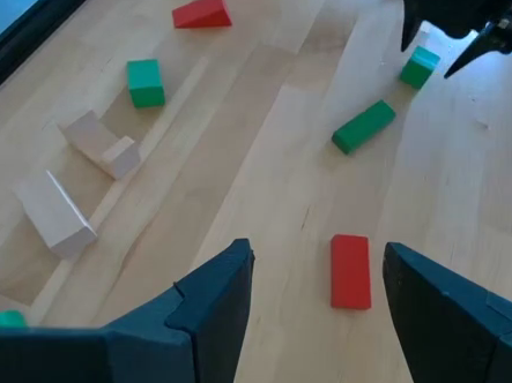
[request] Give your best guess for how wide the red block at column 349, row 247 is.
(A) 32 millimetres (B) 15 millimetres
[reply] (A)
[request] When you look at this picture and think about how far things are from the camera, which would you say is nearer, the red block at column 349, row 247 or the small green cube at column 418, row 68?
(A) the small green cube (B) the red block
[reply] (B)
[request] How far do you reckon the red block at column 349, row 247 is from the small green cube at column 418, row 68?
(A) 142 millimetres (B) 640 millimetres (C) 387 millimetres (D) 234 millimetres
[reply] (D)
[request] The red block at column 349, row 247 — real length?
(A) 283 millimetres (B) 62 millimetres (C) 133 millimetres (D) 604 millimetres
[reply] (B)
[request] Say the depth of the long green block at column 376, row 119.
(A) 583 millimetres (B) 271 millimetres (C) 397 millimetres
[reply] (C)
